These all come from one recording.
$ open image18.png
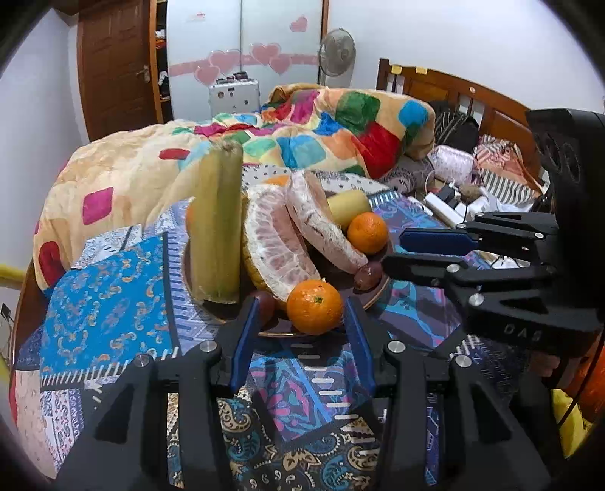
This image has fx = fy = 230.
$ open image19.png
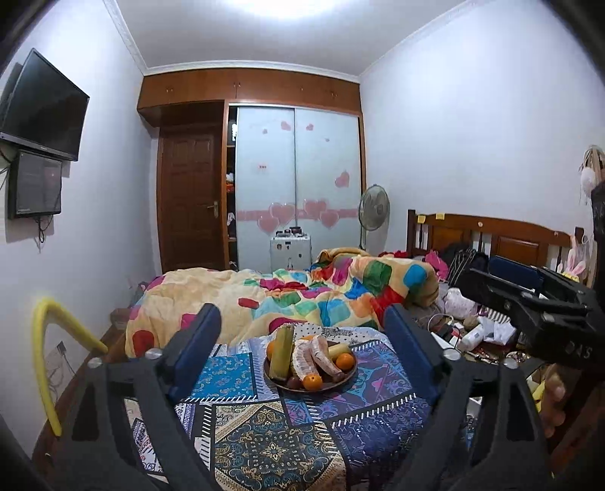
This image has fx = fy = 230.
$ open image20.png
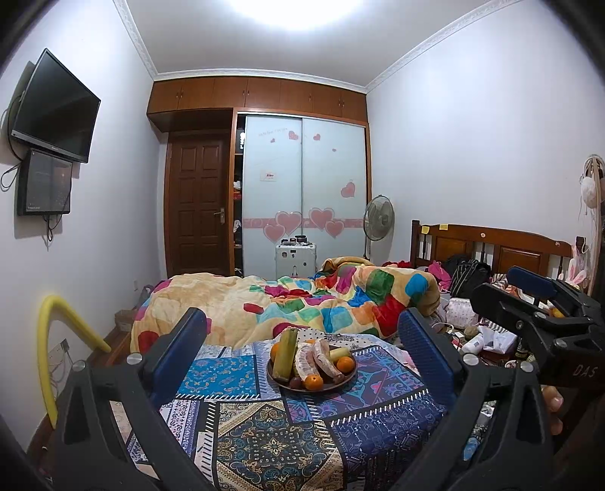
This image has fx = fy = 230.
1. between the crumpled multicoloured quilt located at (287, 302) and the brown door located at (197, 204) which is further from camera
The brown door
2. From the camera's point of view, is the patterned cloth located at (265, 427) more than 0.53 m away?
No
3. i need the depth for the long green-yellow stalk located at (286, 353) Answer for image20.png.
0.421 m
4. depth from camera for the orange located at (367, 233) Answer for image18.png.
0.193 m
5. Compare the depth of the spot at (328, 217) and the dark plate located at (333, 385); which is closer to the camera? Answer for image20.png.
The dark plate located at (333, 385)
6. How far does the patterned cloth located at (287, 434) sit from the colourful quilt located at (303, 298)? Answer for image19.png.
0.677 m
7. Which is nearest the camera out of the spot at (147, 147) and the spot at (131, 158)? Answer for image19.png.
The spot at (131, 158)
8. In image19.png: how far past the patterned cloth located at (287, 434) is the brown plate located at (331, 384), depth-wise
0.112 m
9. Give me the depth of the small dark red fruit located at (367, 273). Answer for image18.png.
0.170 m
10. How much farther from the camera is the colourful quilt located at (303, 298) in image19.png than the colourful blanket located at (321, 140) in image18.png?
0.359 m
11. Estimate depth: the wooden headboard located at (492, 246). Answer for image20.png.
1.127 m
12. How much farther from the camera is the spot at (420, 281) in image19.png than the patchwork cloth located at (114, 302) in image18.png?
0.642 m
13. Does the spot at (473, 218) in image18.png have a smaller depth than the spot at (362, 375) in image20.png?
No
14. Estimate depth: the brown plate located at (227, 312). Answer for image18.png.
0.153 m
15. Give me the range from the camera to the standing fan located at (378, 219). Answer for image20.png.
2.058 m
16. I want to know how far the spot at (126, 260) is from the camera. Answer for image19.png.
1.759 m
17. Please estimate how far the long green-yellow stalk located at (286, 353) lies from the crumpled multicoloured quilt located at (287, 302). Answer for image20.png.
0.590 m
